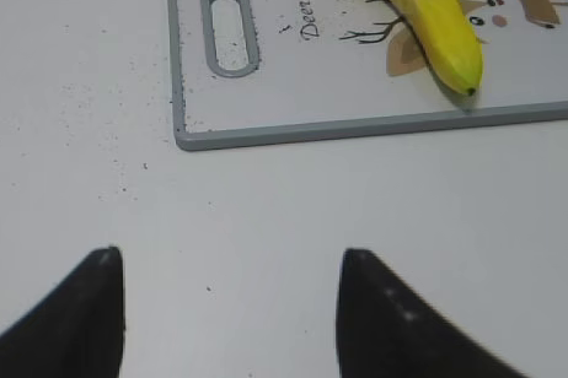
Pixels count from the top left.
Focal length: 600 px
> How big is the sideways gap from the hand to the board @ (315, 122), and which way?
right: 6.3 centimeters
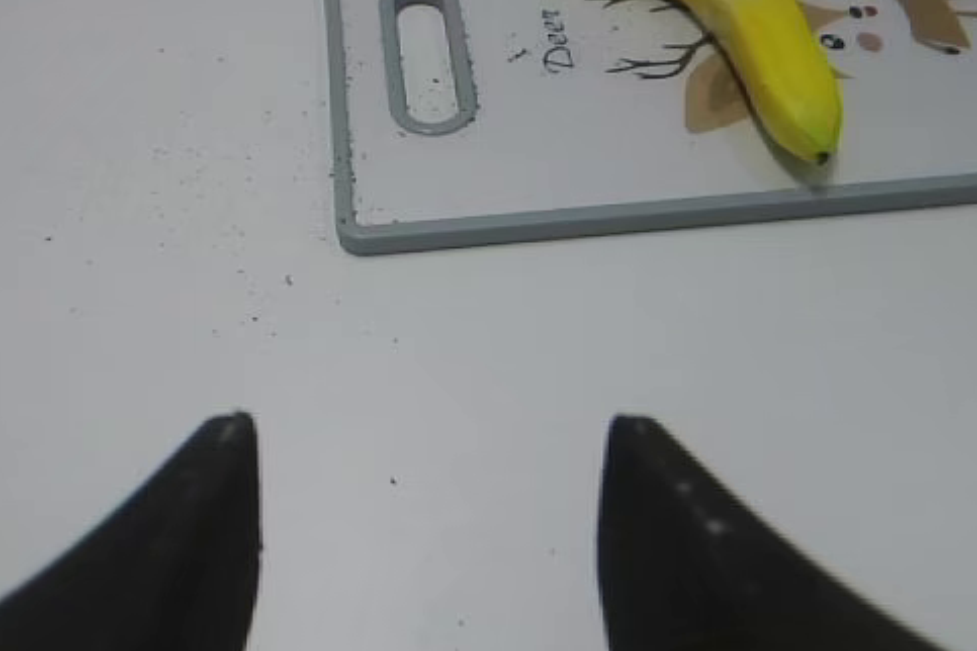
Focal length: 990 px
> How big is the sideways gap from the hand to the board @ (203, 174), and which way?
left: 9.9 centimeters
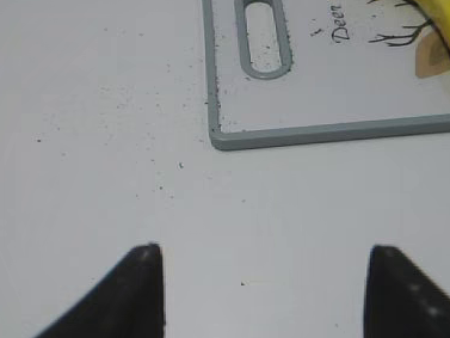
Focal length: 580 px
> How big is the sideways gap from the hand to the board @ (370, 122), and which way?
right: 7.9 centimeters
